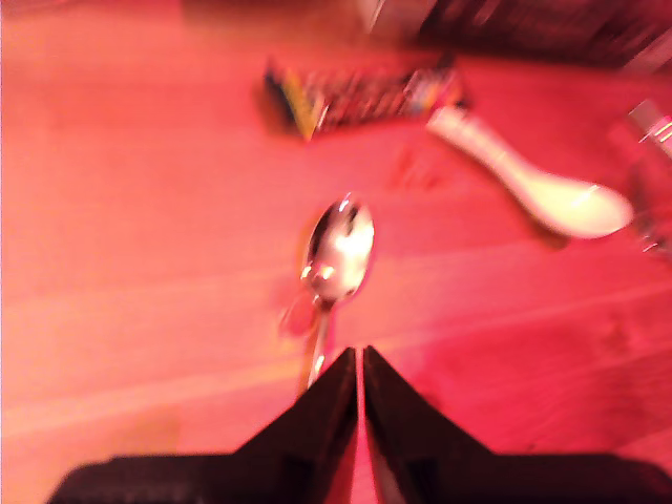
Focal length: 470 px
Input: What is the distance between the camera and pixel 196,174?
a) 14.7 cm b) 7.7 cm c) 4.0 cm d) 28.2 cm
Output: d
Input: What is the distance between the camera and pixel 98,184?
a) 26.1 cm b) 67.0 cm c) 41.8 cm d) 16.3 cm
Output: a
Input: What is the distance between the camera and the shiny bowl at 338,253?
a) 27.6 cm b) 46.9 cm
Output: a
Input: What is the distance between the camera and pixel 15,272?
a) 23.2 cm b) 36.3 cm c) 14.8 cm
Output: a
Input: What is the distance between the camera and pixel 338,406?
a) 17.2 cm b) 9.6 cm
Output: b
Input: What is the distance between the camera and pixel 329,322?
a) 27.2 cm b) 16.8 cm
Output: a
